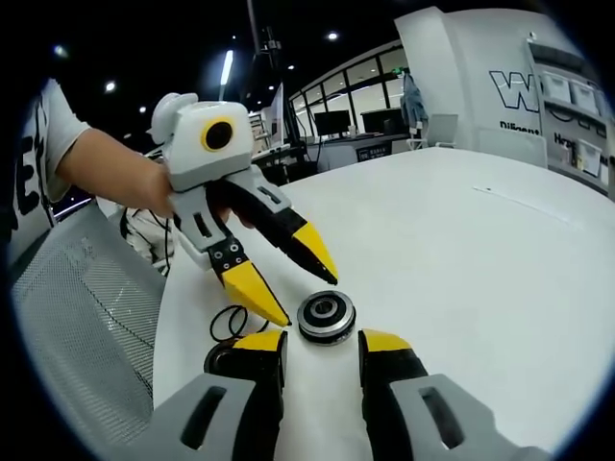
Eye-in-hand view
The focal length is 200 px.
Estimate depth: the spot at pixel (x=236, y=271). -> 0.118 metres
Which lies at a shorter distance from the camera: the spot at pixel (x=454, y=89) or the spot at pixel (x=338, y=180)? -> The spot at pixel (x=338, y=180)
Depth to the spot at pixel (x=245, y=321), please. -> 0.162 metres
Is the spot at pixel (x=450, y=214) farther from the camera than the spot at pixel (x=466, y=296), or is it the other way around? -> The spot at pixel (x=450, y=214)
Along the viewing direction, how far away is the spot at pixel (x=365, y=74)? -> 2.883 metres
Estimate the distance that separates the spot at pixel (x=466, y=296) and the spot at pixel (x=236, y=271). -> 0.177 metres
